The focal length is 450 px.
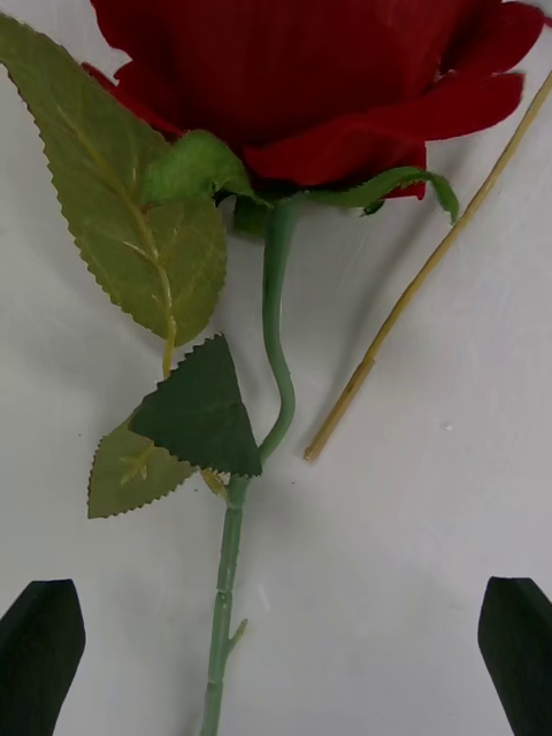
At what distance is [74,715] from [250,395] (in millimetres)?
136

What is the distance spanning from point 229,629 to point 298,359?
9.8 centimetres

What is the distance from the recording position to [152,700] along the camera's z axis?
0.16 meters

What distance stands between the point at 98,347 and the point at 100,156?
0.210 ft

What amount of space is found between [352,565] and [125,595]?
0.257 feet

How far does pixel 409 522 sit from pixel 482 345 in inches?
2.44

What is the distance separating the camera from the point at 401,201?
5.23 inches

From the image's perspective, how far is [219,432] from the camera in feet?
0.29

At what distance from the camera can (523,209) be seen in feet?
0.44

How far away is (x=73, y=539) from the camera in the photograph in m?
0.15

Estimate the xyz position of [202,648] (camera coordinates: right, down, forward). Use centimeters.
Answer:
(-2.4, 9.8, 15.7)

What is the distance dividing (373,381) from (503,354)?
41 mm

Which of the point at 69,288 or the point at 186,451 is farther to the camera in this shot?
the point at 69,288

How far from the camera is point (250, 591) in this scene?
6.04 inches

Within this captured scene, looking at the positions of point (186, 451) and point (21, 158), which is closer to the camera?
point (186, 451)

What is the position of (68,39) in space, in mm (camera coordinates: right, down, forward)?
(-57, -94, 127)

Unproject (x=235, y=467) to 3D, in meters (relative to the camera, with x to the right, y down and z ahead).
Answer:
(-0.007, 0.020, 0.093)

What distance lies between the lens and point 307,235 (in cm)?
13.4

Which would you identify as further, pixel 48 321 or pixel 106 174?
pixel 48 321

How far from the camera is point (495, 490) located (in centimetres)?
14.7

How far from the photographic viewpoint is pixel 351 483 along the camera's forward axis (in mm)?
147
